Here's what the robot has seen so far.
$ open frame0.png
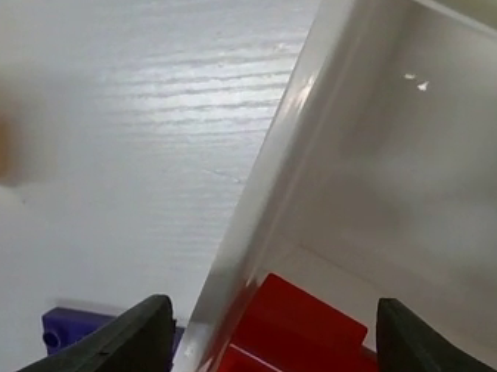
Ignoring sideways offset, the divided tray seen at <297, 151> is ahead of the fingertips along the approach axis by 21 mm.
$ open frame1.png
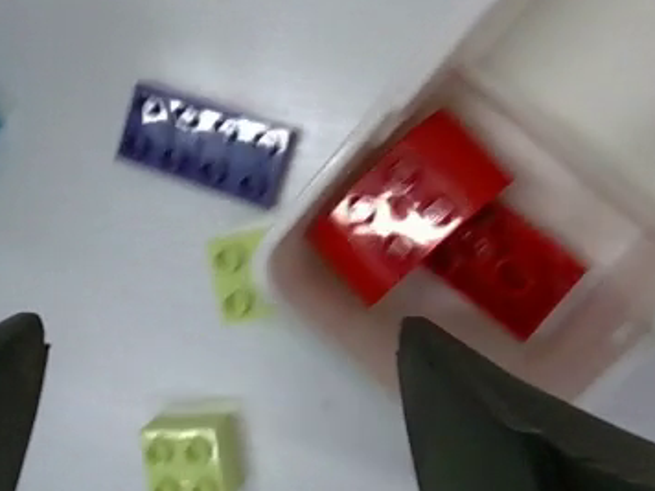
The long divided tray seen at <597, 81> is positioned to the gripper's right.
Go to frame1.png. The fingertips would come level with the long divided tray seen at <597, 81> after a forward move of 112 mm.
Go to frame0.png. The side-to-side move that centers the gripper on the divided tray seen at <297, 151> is 6 mm to the right.
